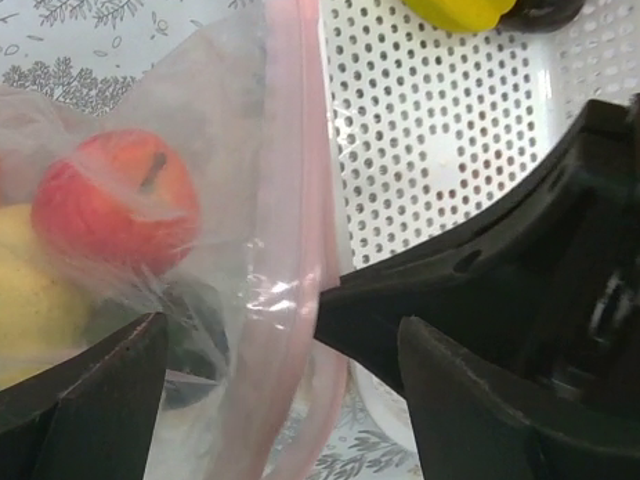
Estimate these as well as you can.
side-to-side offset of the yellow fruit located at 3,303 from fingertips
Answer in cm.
Roughly 12.4 centimeters left.

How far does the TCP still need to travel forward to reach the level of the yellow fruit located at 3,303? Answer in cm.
Approx. 5.7 centimeters.

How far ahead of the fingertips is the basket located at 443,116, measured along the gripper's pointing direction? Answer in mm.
About 248 millimeters along the axis.

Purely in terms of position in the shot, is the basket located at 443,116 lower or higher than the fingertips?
The basket located at 443,116 is higher in the shot.

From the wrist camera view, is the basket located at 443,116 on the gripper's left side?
nope

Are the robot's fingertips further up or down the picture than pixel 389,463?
The robot's fingertips are further up in the picture.

